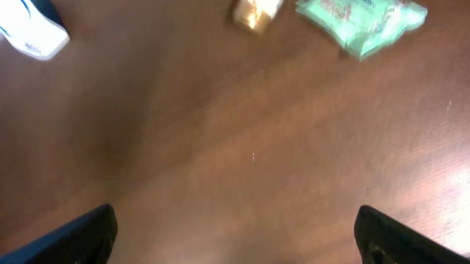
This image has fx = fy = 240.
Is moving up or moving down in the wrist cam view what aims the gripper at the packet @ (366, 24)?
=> Up.
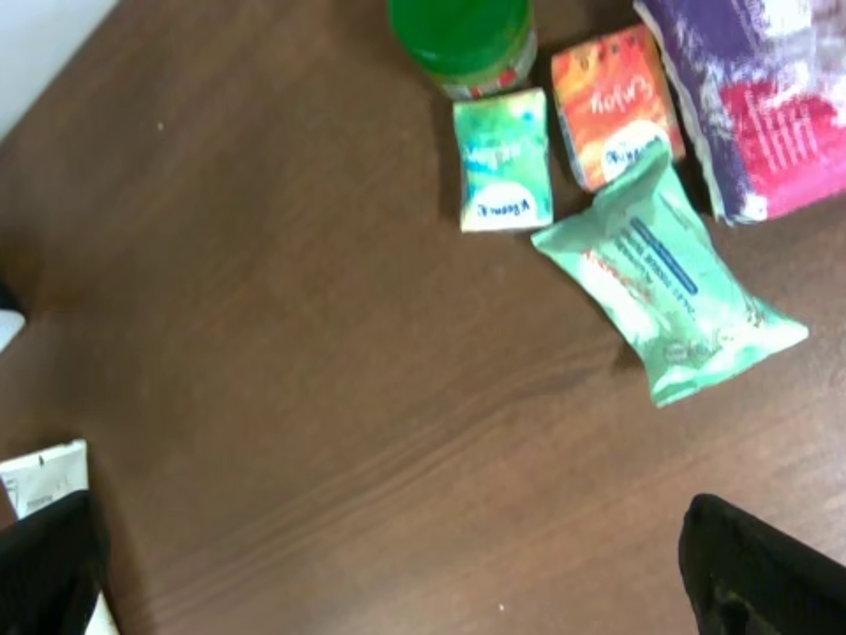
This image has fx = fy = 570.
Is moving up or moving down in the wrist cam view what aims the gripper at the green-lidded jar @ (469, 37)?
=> Up.
